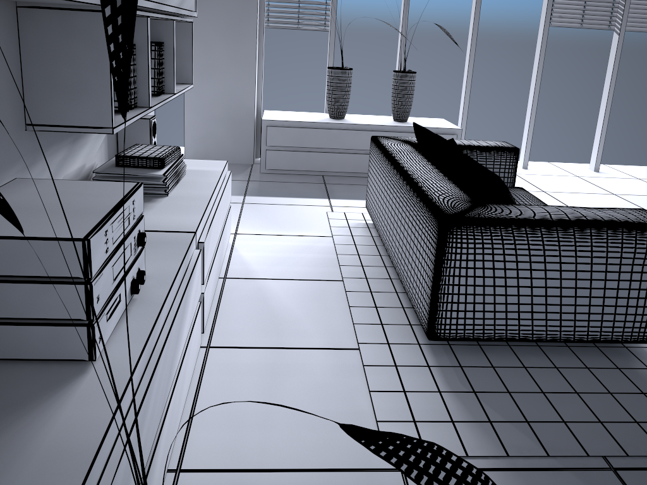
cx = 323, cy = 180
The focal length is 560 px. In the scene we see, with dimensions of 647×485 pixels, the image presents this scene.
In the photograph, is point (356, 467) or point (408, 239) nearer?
point (356, 467)

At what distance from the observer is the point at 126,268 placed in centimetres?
136

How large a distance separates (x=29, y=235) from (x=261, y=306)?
1404mm

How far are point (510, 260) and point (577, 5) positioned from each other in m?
4.09

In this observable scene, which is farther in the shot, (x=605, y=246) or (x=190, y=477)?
(x=605, y=246)

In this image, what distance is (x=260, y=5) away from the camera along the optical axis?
15.9 ft

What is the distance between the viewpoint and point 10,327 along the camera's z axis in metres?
1.12

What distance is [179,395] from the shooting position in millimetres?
1573

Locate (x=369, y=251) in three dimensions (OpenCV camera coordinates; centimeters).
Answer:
(25, 39, 306)

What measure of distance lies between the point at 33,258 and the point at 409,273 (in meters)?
1.60

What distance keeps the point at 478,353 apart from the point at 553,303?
33cm

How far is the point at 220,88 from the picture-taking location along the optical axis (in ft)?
15.6

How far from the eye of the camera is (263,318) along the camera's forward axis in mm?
2285

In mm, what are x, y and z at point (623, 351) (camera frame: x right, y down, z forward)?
(1181, 672, 2189)

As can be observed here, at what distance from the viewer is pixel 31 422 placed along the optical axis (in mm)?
979

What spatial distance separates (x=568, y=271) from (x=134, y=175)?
5.61 ft

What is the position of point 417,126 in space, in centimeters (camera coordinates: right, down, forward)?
(54, -31, 322)

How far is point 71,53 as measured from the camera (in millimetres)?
1769

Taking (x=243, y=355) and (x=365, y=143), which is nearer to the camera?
(x=243, y=355)

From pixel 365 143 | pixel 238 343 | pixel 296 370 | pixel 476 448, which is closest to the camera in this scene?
pixel 476 448

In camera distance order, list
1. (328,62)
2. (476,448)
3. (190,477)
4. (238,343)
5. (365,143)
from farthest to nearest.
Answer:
(328,62) > (365,143) > (238,343) > (476,448) > (190,477)

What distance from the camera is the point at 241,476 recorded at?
4.82 feet

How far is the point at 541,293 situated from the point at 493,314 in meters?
0.19
